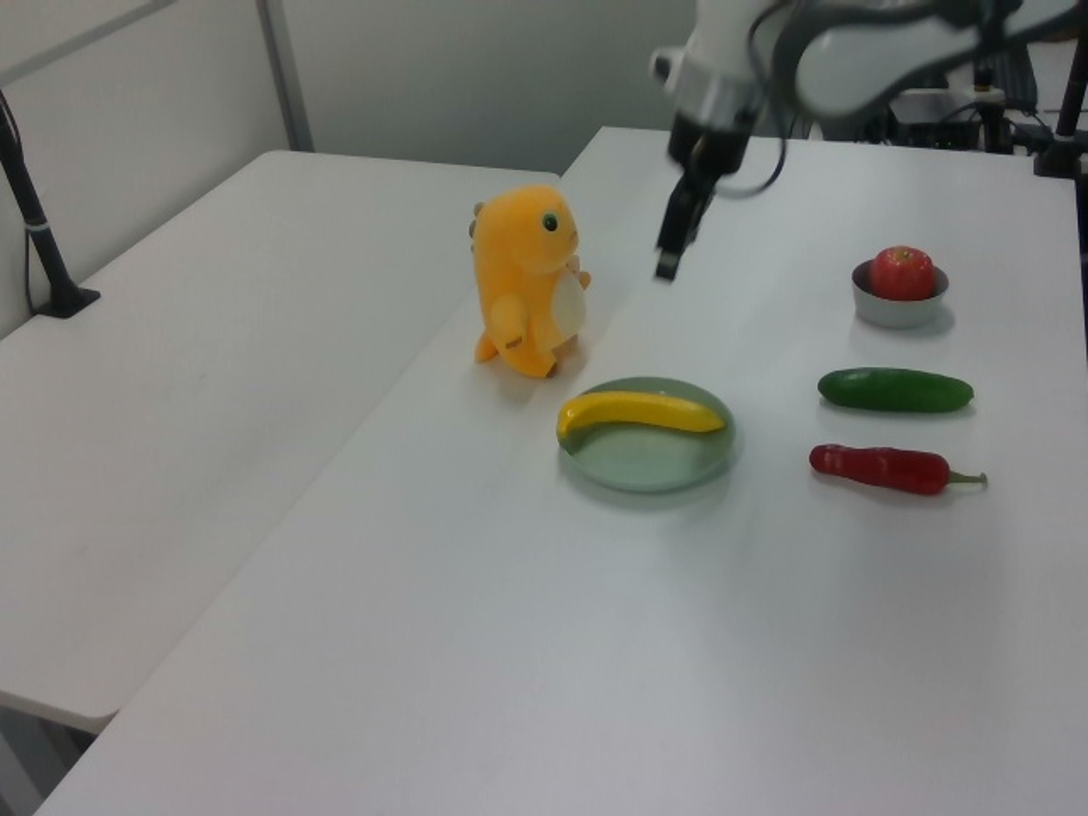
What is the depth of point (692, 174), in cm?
98.9
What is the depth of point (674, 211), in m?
0.982
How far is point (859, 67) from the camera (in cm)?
80.1
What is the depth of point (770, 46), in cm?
91.1
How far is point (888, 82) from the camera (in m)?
0.810
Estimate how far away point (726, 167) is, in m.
0.984
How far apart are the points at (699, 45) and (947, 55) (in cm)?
22.0
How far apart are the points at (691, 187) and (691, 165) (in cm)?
2.3
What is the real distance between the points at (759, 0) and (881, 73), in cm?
13.5
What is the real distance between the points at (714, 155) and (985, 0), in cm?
27.1
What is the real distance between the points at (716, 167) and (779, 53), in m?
0.160
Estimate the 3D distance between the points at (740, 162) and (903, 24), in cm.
23.1
